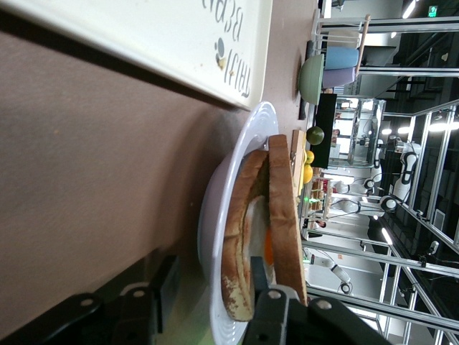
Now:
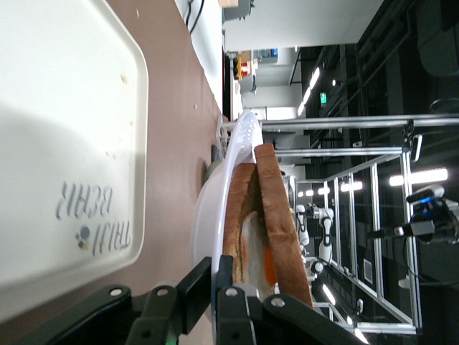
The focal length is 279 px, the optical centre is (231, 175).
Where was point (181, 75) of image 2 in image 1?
out of view
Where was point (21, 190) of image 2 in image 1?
out of view
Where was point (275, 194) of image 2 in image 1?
moved
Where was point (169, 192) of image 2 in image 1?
[276, 65]
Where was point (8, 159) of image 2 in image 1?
out of view
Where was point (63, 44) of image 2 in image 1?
out of view
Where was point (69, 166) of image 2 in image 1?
out of view
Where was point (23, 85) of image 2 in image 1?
out of view
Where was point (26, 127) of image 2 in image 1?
out of view
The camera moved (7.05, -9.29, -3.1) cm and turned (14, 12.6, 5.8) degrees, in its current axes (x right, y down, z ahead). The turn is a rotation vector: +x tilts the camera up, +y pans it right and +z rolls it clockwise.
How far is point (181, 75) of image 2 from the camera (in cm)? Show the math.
In image 1: out of view, so can't triangulate
Depth ≈ 59.5 cm
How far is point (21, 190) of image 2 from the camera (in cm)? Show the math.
In image 1: out of view, so can't triangulate
Depth ≈ 18.5 cm
